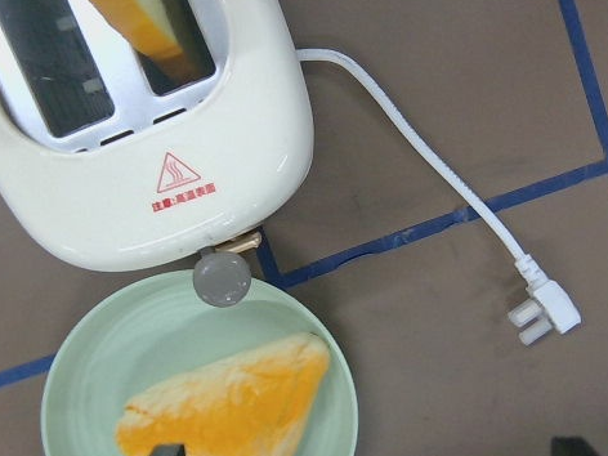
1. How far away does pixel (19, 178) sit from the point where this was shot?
9 inches
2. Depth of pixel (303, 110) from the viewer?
9 inches
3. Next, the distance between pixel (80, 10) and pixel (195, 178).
3 inches
